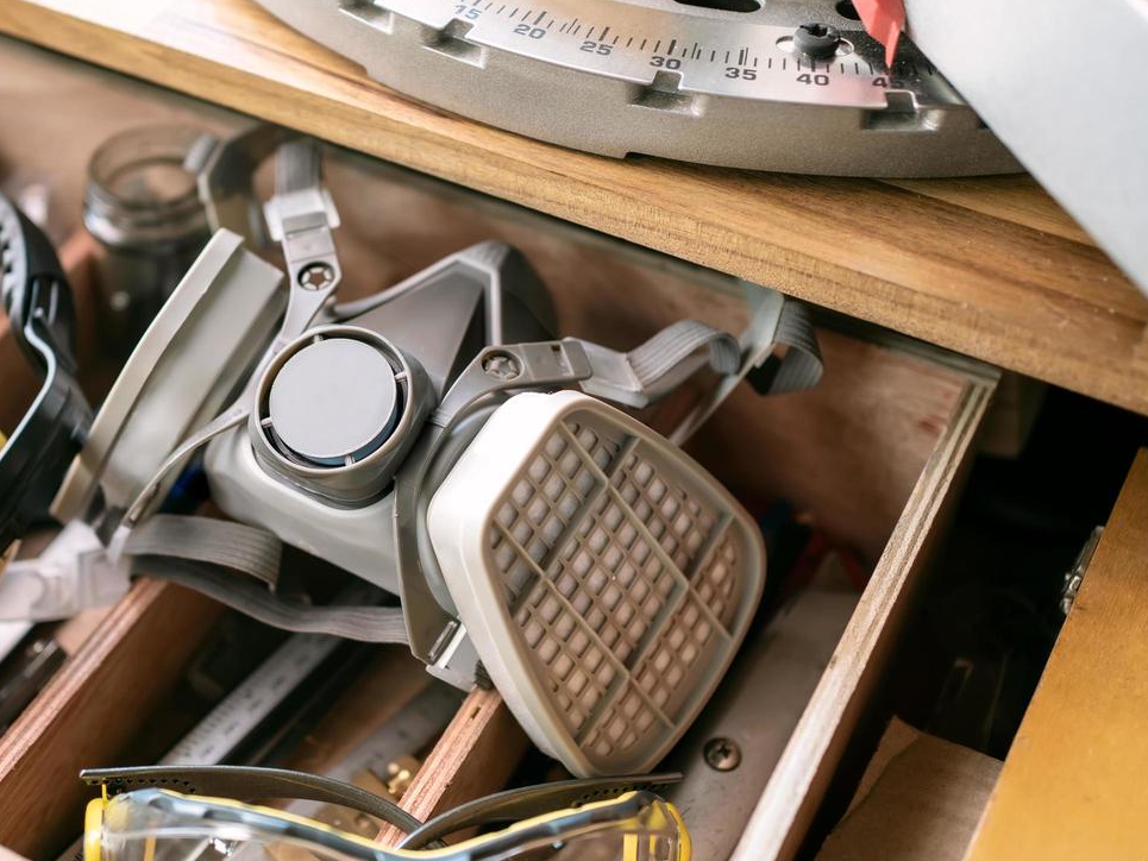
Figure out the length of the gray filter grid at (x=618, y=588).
Somewhere around 0.083 m.

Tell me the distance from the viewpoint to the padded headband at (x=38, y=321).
Somewhere near 0.616 m.

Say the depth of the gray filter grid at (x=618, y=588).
Around 0.561 m.

